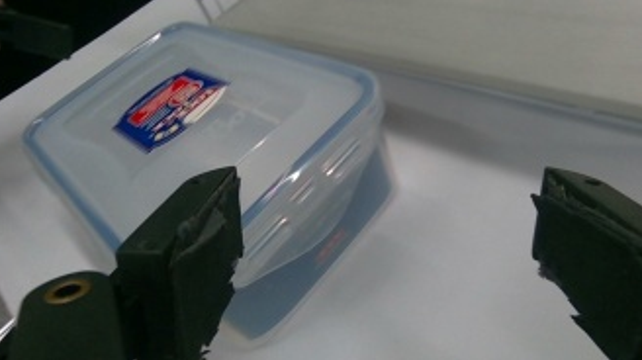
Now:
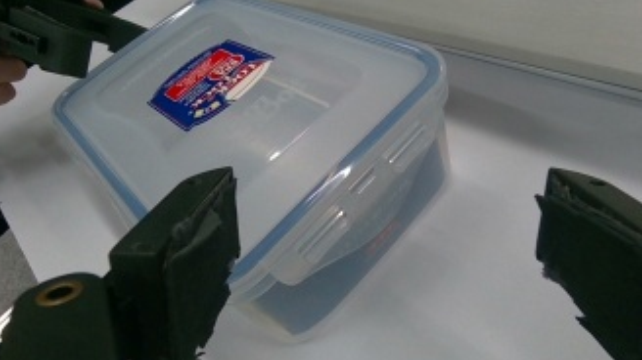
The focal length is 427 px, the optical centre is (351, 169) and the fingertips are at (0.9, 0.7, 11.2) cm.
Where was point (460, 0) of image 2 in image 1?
[406, 26]
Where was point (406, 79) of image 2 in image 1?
[345, 97]
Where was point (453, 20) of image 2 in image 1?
[398, 44]
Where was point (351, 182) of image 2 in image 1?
[292, 193]
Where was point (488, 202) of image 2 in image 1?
[432, 209]
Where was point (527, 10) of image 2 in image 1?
[464, 34]
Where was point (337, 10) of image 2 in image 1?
[298, 37]
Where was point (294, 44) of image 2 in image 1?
[248, 70]
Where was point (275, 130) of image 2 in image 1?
[227, 148]
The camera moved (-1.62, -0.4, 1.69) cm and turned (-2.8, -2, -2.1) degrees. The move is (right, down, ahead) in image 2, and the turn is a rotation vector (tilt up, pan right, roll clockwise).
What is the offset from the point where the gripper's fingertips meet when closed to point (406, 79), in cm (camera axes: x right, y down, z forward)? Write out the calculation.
In image 1: (345, 97)
Lens distortion: small
Corrected for the turn = (345, 97) rotated by (2.8, 2, 2.1) degrees = (363, 75)
Parallax in x = 363 - 406 = -43 px
Pixels from centre = 363 - 351 = 12 px
Depth = (focal length * move right - pixels from centre * move ahead) / parallax = (427 * (-1.62) - 12 * 1.69) / (-43) = (-691.74 - 20.28) / (-43) = -712.02 / (-43) = 16.6 cm
Right of the camera = (x - centre x) * depth / focal length = (406 - 351) * 16.6 / 427 = 2.1 cm
Down from the camera = (y - centre y) * depth / focal length = (79 - 169) * 16.6 / 427 = -3.5 cm
From the fingertips = (right, down, depth) - fingertips = (2.1, -3.5, 16.6) - (0.9, 0.7, 11.2) = (1.2, -4.2, 5.4) cm
Between the fingers? no
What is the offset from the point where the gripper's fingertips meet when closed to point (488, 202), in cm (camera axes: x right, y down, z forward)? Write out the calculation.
In image 1: (432, 209)
Lens distortion: small
Corrected for the turn = (432, 209) rotated by (2.8, 2, 2.1) degrees = (446, 191)
Parallax in x = 446 - 488 = -42 px
Pixels from centre = 446 - 351 = 95 px
Depth = (focal length * move right - pixels from centre * move ahead) / parallax = (427 * (-1.62) - 95 * 1.69) / (-42) = (-691.74 - 160.55) / (-42) = -852.29 / (-42) = 20.3 cm
Right of the camera = (x - centre x) * depth / focal length = (488 - 351) * 20.3 / 427 = 6.5 cm
Down from the camera = (y - centre y) * depth / focal length = (202 - 169) * 20.3 / 427 = 1.6 cm
From the fingertips = (right, down, depth) - fingertips = (6.5, 1.6, 20.3) - (0.9, 0.7, 11.2) = (5.6, 0.9, 9.1) cm
Between the fingers? no
